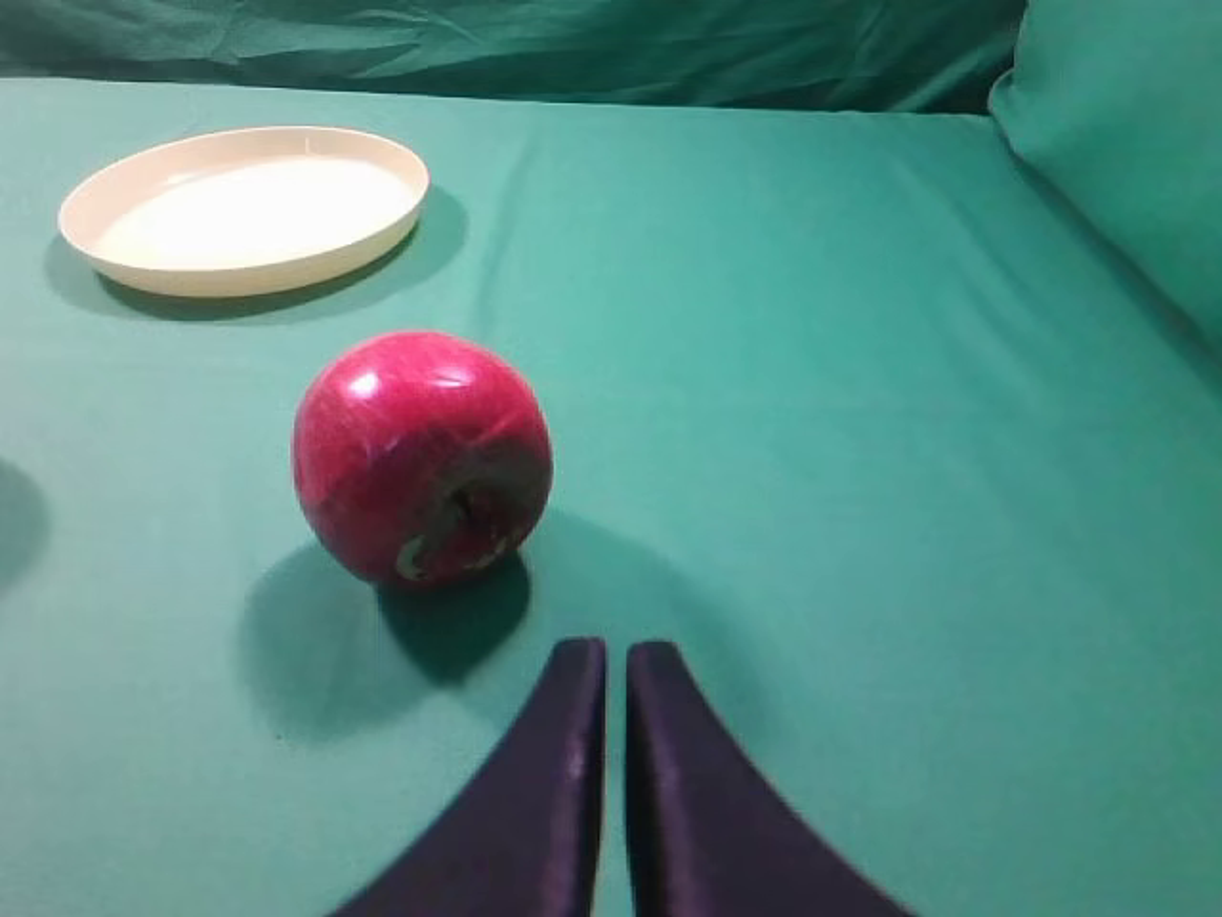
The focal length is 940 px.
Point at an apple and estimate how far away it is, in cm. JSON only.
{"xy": [422, 482], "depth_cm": 26.5}
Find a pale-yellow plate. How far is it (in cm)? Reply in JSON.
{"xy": [247, 205], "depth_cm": 52.9}
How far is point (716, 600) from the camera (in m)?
0.309
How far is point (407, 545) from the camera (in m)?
0.274
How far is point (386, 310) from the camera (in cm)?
44.9
